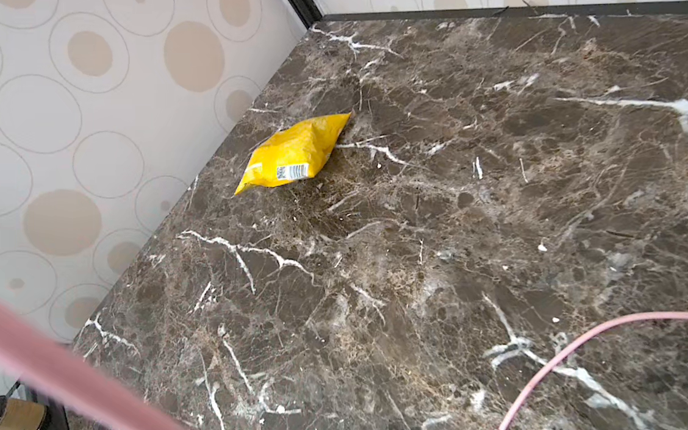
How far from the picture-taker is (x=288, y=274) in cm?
46.3

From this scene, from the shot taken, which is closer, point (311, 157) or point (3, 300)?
point (311, 157)

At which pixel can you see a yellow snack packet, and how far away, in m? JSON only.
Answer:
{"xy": [294, 155], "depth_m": 0.478}

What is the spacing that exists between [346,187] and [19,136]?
1.621ft

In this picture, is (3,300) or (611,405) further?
(3,300)

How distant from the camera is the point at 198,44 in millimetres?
727

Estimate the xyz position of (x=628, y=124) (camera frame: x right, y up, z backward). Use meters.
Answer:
(0.234, 0.068, -0.340)

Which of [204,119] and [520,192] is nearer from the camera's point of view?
[520,192]

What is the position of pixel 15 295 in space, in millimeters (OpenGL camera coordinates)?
(-522, -122, -649)

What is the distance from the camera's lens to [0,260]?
0.625 meters

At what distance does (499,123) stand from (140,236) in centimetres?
63.4

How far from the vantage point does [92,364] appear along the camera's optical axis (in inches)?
23.04

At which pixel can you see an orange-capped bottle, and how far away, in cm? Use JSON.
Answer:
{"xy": [2, 414], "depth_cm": 52.3}

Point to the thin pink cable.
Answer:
[648,316]

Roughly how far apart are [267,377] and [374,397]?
12.4cm

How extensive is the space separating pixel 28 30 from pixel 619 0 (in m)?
0.737

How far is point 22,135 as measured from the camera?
0.606 meters

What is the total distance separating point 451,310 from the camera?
13.22 inches

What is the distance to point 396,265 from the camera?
389 mm

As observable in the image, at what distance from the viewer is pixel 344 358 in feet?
1.201
